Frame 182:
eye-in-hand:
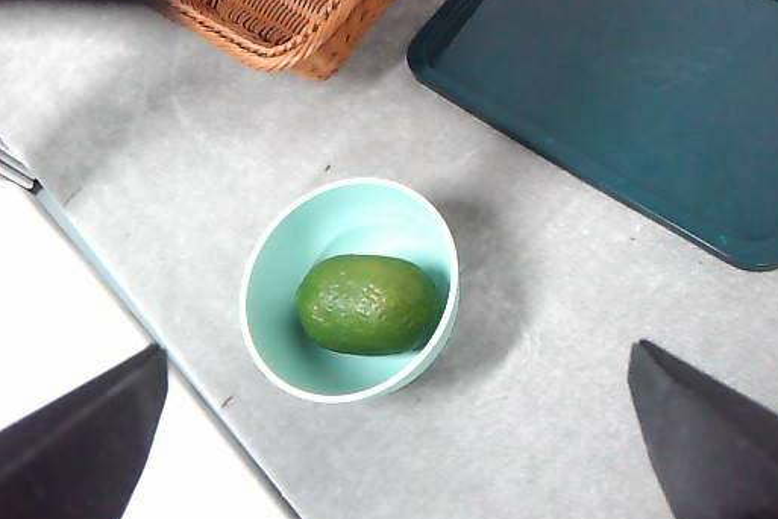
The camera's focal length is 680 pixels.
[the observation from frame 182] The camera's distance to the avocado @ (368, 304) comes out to 0.342 m.
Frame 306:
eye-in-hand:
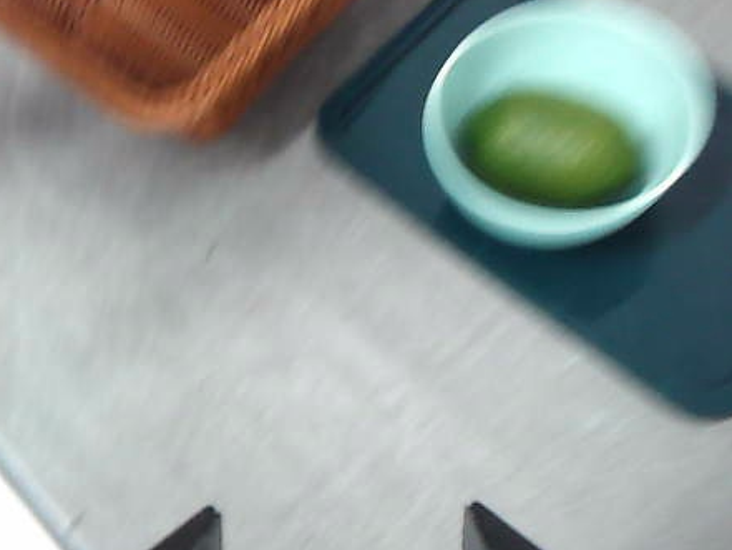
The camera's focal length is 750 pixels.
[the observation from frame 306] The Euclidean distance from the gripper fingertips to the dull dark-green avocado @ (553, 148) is 0.271 m.
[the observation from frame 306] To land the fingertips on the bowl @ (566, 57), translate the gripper 0.112 m right, 0.072 m up and 0.295 m forward.
